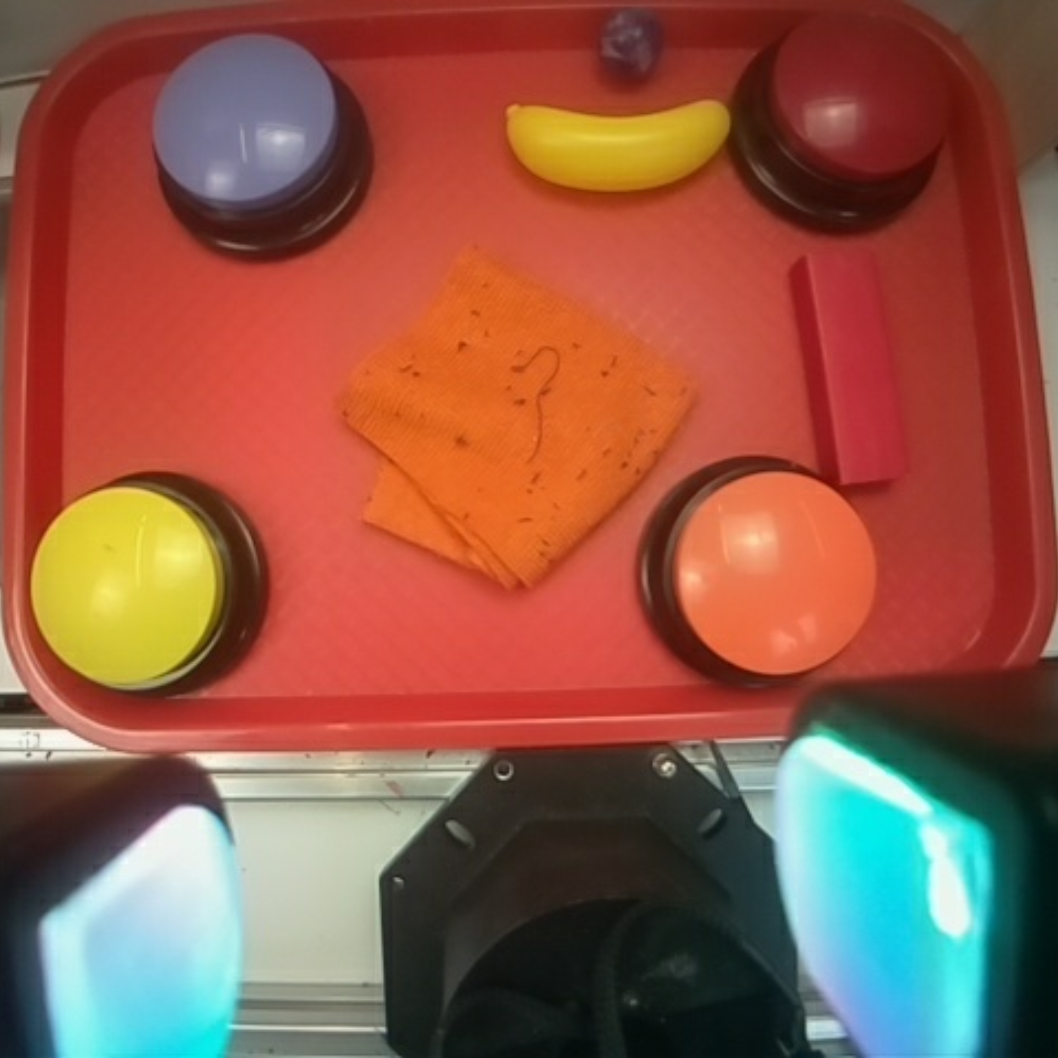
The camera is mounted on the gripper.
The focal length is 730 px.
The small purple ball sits 29.7 centimetres from the camera.
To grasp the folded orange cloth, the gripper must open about 11.8 centimetres.
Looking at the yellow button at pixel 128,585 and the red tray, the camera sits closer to the yellow button.
